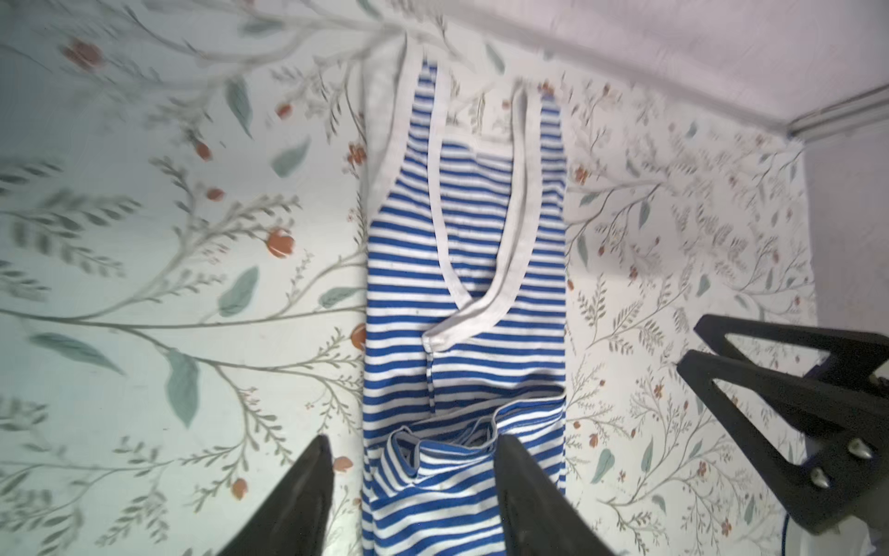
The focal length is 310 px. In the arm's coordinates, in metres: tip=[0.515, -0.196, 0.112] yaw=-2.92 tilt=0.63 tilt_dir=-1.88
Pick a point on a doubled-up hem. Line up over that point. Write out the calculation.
Doubled-up hem: pixel (447, 448)
Going straight down, the gripper lands at: (358, 374)
Offset right in the picture: about 0.044 m
Offset up in the picture: about -0.035 m
Picture right, in the arm's axes = (cos(yaw), sin(yaw)) = (cos(-2.92), sin(-2.92)) = (-0.976, -0.220)
Picture up, in the arm's axes = (-sin(yaw), cos(yaw)) = (0.220, -0.976)
Move = offset right * picture right + offset up * picture up = 0.044 * (-0.976, -0.220) + (-0.035) * (0.220, -0.976) = (-0.051, 0.024) m
Goal = tip + move = (0.515, -0.196) + (-0.051, 0.024) = (0.464, -0.172) m
Length of the move = sqrt((-0.051)^2 + 0.024^2) = 0.056 m
Lined up before the move (within 0.02 m)? 0.056 >= 0.02, so no
